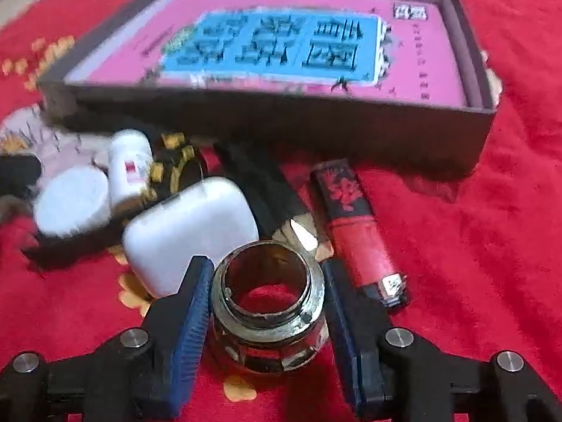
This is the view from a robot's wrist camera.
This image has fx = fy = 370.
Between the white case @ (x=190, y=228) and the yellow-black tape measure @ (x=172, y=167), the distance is 0.032m.
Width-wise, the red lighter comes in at 0.022m.
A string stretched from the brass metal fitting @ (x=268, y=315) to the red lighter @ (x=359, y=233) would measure 0.069m.
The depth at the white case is 0.150m.
